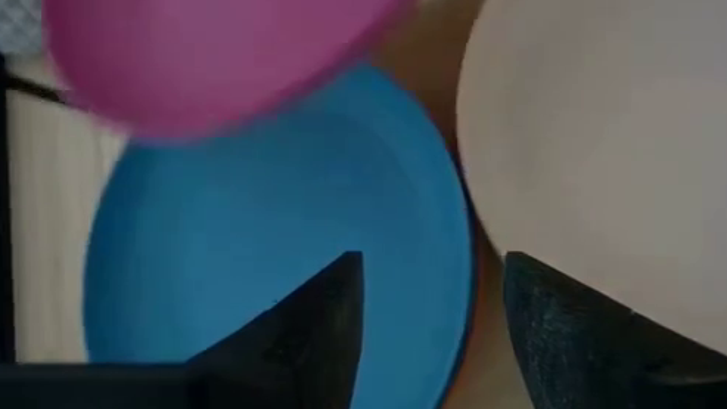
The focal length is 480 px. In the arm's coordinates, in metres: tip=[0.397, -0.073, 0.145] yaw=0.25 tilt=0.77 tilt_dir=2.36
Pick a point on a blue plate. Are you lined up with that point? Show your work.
Blue plate: pixel (233, 211)
Going straight down, the gripper lands at: (528, 302)
Offset right in the image ~ -0.152 m
Offset up in the image ~ 0.052 m
Image right, in the arm's axes = (cos(yaw), sin(yaw)) = (cos(0.25), sin(0.25)) = (0.969, 0.247)
Image up, in the arm's axes = (-sin(yaw), cos(yaw)) = (-0.247, 0.969)
Move = offset right * image right + offset up * image up = -0.152 * (0.969, 0.247) + 0.052 * (-0.247, 0.969) = (-0.160, 0.013) m
Target = tip + move = (0.397, -0.073) + (-0.160, 0.013) = (0.237, -0.060) m
Length of the move = sqrt((-0.160)**2 + 0.013**2) = 0.161 m
Lined up (within 0.02 m)? 0.161 >= 0.02, so no
